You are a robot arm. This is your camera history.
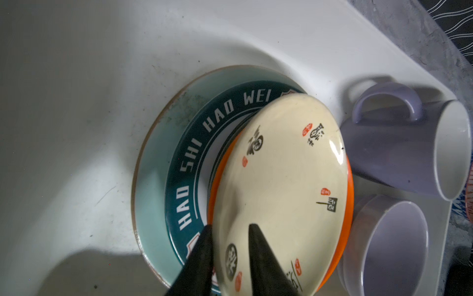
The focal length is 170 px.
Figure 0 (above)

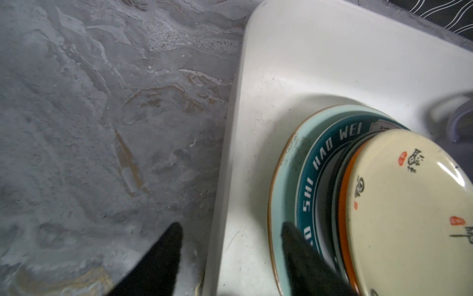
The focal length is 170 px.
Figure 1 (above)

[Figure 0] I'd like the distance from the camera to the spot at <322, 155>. 14.6 cm
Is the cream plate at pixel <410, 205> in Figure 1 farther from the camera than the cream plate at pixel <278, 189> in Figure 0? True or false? True
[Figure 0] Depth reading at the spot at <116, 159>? 12.9 cm
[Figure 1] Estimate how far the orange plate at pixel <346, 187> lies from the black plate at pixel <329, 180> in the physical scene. 1.3 cm
